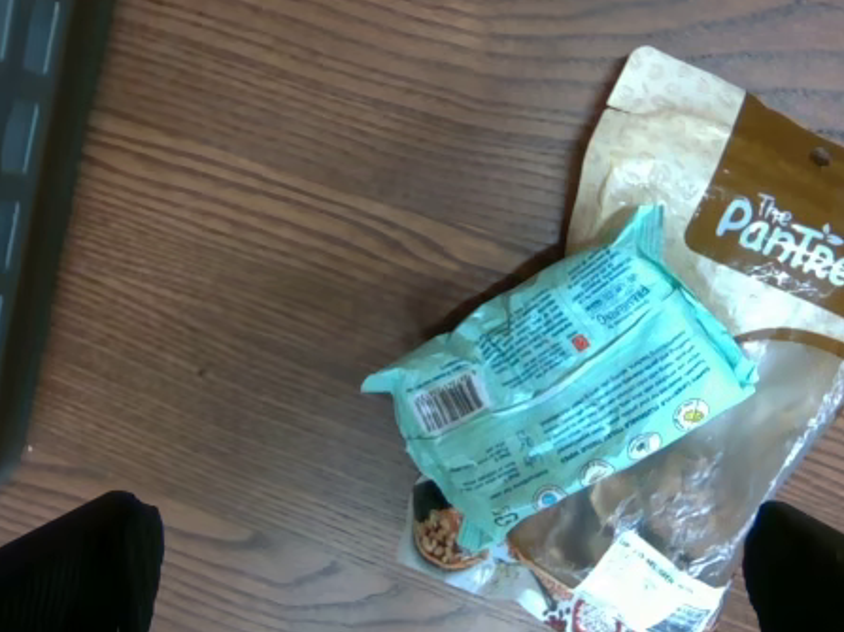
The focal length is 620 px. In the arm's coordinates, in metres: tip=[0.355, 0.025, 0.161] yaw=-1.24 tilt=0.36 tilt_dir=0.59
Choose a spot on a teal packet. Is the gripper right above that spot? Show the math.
Teal packet: at (591, 365)
Spot straight below the gripper: (477, 364)
Gap right in the image ~ 0.040 m
Gap up in the image ~ 0.003 m
Image right, in the arm's axes = (cos(yaw), sin(yaw)) = (cos(-1.24), sin(-1.24)) = (0.325, -0.946)
Image up, in the arm's axes = (-sin(yaw), cos(yaw)) = (0.946, 0.325)
Move = gap right * image right + gap up * image up = 0.040 * (0.325, -0.946) + 0.003 * (0.946, 0.325) = (0.016, -0.037) m
Goal = tip + move = (0.355, 0.025) + (0.016, -0.037) = (0.371, -0.012) m
Distance to move = sqrt(0.016**2 + (-0.037)**2) = 0.040 m
Lined up (within 0.02 m)? 0.040 >= 0.02, so no
